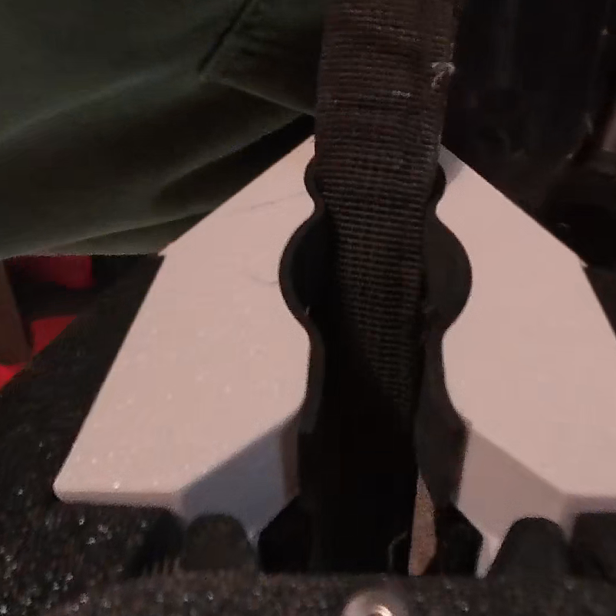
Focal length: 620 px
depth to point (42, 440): 0.076 m
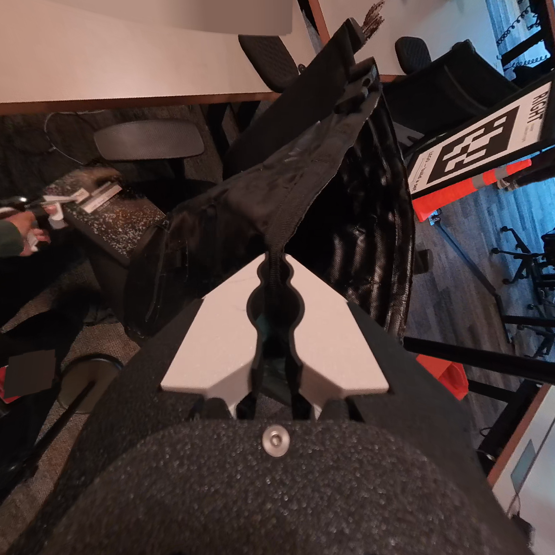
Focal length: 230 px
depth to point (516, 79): 2.222 m
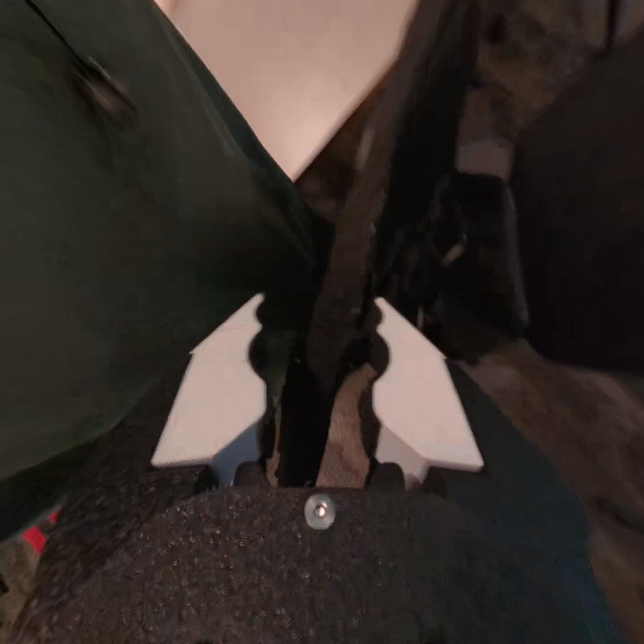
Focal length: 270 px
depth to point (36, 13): 0.088 m
